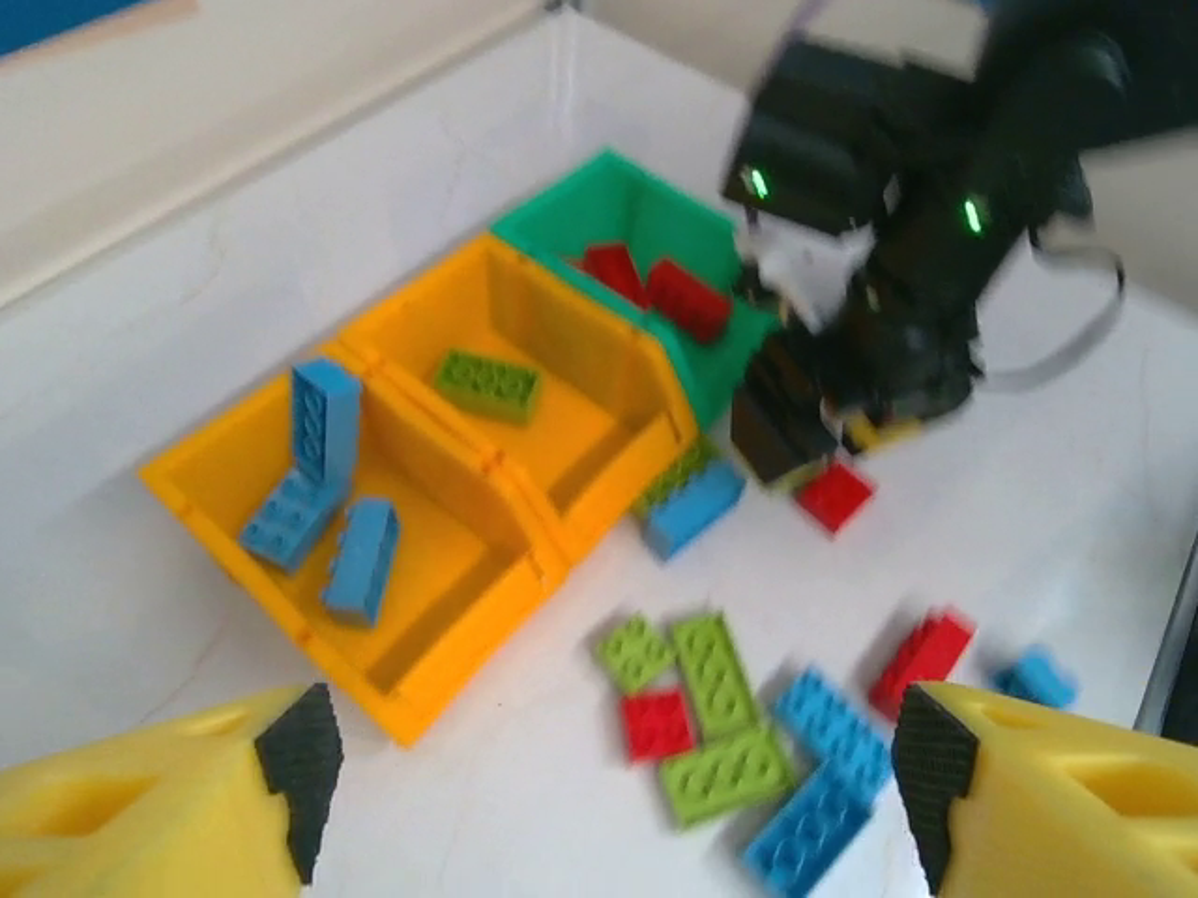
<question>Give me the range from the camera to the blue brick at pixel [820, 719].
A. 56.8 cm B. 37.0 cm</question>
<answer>B</answer>
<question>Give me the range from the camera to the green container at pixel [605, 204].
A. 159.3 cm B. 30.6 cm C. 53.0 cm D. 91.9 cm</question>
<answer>C</answer>
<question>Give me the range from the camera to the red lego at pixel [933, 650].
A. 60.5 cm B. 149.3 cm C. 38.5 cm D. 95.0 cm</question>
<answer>C</answer>
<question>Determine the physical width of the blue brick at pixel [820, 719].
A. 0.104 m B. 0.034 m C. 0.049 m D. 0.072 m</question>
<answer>B</answer>
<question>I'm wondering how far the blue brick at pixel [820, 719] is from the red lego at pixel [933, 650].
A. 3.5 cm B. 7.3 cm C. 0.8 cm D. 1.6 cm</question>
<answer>B</answer>
